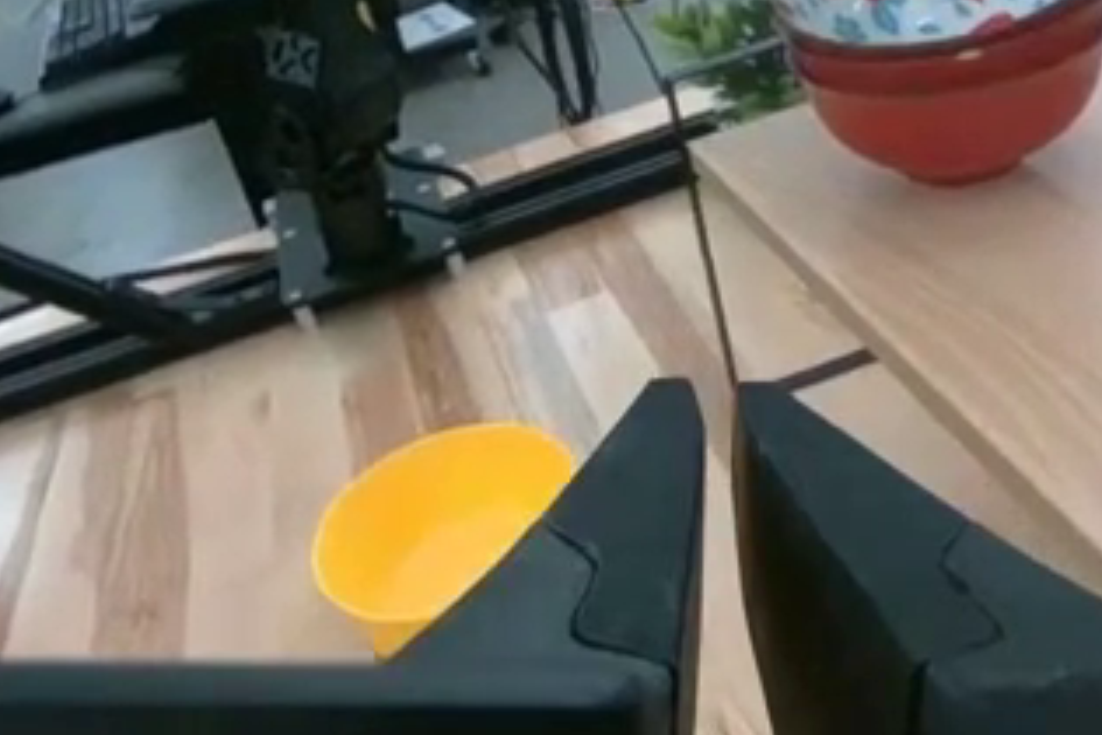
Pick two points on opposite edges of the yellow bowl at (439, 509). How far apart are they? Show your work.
True size ≈ 11.1 cm
Opposite edges: (336, 608), (519, 425)
Size in the image = √((519 − 336)² + (608 − 425)²) = 259 px
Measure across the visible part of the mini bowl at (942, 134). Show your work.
True size ≈ 8.4 cm
Opposite edges: (842, 140), (1084, 102)
Size in the image = √((1084 − 842)² + (140 − 102)²) = 245 px
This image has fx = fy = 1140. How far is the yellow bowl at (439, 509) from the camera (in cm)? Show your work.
Distance from the camera = focal length × true size / size in the image = 1140 × 11.1 / 259 = 48.9 cm
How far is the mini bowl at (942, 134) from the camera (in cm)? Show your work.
Distance from the camera = focal length × true size / size in the image = 1140 × 8.4 / 245 = 39.1 cm
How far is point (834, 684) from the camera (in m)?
0.074
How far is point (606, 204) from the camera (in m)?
0.813
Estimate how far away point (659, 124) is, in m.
0.905
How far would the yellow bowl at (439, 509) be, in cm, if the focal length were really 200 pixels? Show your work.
Distance from the camera = focal length × true size / size in the image = 200 × 11.1 / 259 = 8.6 cm
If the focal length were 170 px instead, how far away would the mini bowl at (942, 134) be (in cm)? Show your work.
Distance from the camera = focal length × true size / size in the image = 170 × 8.4 / 245 = 5.8 cm
